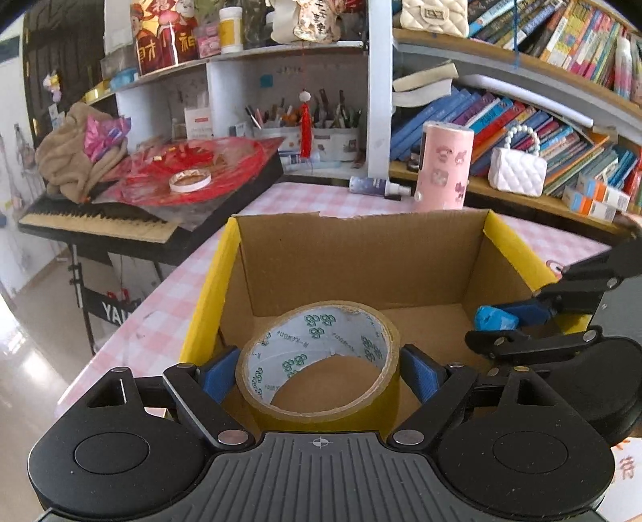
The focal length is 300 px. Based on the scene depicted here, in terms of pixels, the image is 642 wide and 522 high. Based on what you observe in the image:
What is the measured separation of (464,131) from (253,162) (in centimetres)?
39.2

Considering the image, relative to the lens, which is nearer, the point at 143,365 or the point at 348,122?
the point at 143,365

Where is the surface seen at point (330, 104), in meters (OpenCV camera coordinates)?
(0.022, -0.465, 0.714)

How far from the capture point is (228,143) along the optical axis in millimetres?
638

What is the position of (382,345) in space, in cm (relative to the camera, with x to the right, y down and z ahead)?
(3.1, 3.5, 15.0)

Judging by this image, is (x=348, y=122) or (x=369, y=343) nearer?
(x=369, y=343)

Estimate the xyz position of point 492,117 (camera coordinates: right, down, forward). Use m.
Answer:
(0.359, -0.336, 0.491)

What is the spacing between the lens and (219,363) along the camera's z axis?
122 millimetres

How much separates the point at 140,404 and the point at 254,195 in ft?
1.752

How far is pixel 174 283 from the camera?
0.363m

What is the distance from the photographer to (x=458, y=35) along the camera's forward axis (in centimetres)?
36.3

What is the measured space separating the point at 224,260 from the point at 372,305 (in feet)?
0.554

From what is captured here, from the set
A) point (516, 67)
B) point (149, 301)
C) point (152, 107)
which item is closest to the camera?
point (149, 301)

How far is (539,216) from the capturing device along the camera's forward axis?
0.513m

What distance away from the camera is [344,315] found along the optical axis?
6.74 inches

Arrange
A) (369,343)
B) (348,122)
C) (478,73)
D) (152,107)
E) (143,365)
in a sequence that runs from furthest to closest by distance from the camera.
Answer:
(152,107), (348,122), (478,73), (143,365), (369,343)

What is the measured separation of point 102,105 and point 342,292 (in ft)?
3.555

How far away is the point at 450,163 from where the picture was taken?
16.07 inches

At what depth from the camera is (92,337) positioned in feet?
3.327

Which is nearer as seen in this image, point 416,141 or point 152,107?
point 416,141

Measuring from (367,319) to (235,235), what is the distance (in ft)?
0.440

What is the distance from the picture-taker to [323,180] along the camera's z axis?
2.177 feet

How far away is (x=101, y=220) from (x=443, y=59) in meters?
0.829
